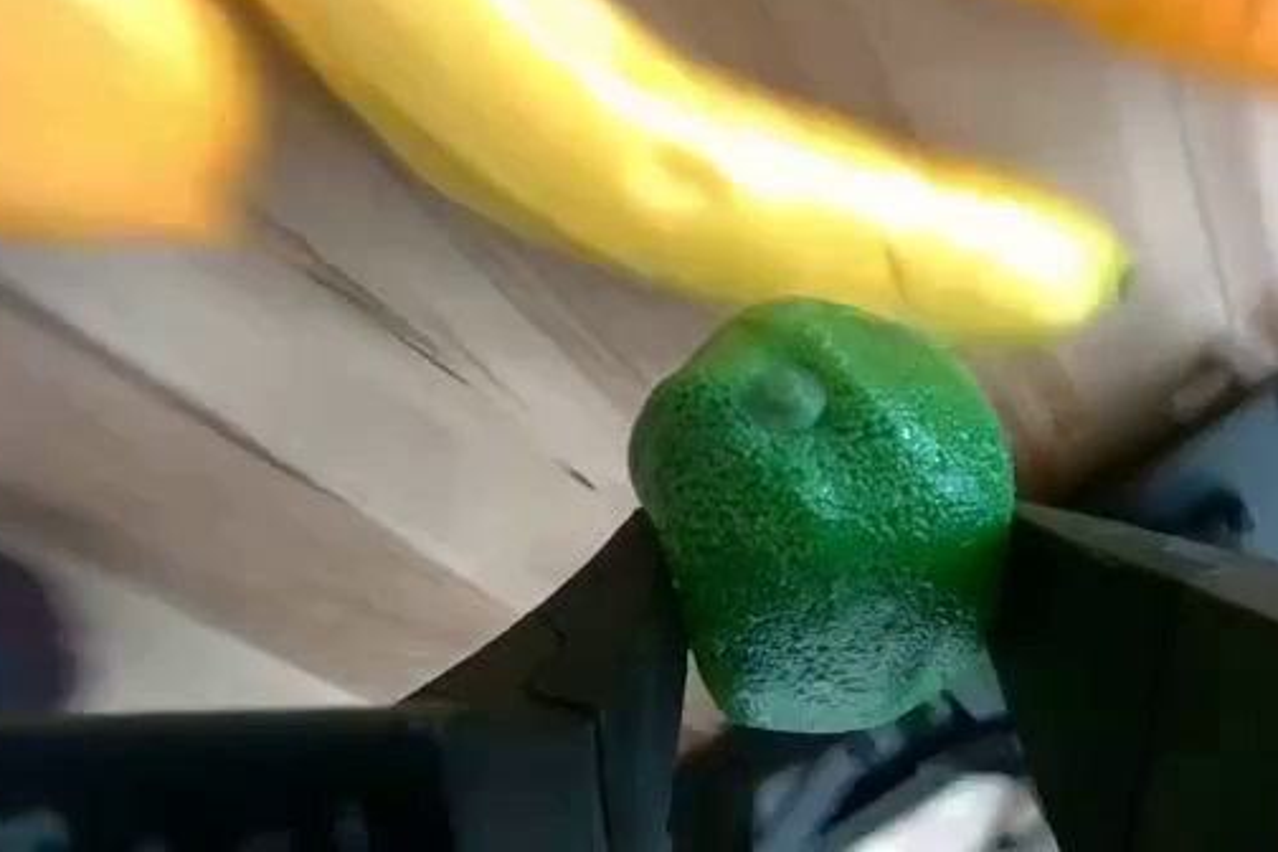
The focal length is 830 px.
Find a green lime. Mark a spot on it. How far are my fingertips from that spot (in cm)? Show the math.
Where the fingertips would meet: pixel (831, 540), depth ≈ 10.9 cm
Green lime: pixel (822, 498), depth ≈ 8.4 cm
Ahead = object depth − fingertip depth = 8.4 − 10.9 = -2.5 cm
Right of the fingertips ≈ -0.3 cm
Down from the fingertips ≈ -0.9 cm
Straight-line distance = √(ahead² + right² + down²) = √((-2.5)² + (-0.3)² + (-0.9)²) = 2.7 cm
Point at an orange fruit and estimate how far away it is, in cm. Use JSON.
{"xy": [1241, 3], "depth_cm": 11.4}
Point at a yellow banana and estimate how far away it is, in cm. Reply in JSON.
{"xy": [683, 143], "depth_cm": 11.1}
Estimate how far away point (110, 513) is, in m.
0.157
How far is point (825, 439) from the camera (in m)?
0.085
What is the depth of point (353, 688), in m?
0.201
